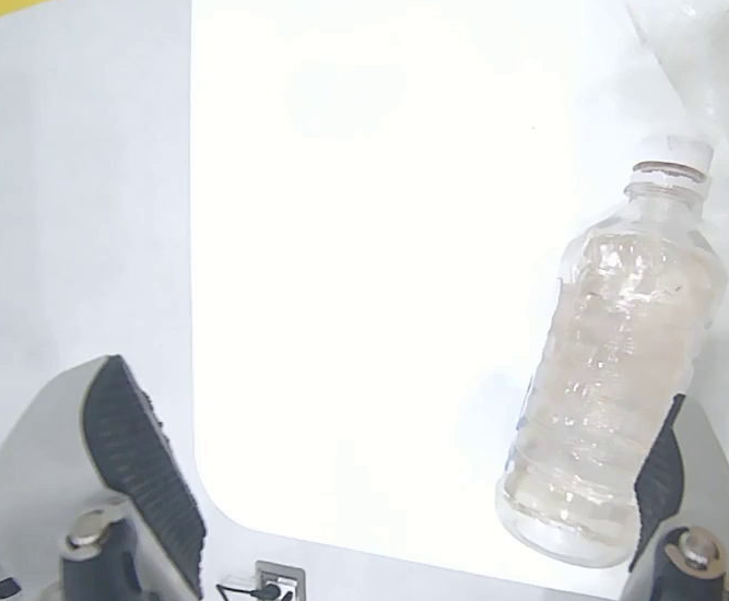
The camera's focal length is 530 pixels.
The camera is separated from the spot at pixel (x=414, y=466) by 29 cm.
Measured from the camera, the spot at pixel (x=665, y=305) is 18 cm away.
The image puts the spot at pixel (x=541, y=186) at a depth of 27 cm.
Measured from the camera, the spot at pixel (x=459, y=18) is 28 cm away.
